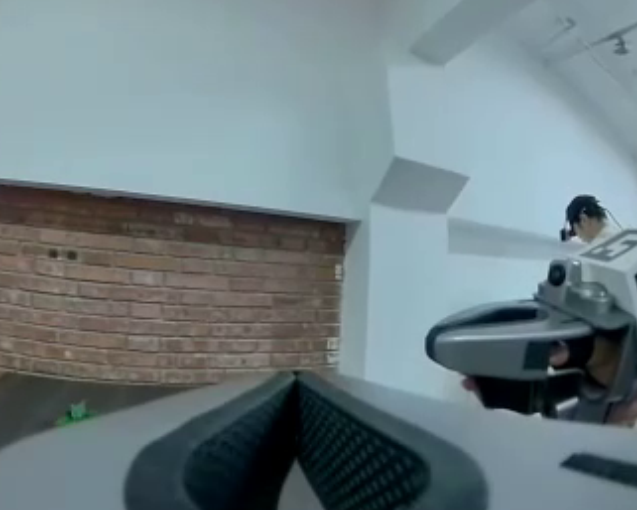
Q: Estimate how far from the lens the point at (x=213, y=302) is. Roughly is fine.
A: The camera is 106cm from the point at (x=213, y=302).
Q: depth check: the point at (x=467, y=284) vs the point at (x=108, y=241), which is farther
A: Looks like the point at (x=467, y=284).
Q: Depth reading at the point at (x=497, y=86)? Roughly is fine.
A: Looks like 166cm.
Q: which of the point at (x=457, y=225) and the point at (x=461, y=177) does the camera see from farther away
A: The point at (x=457, y=225) is further.
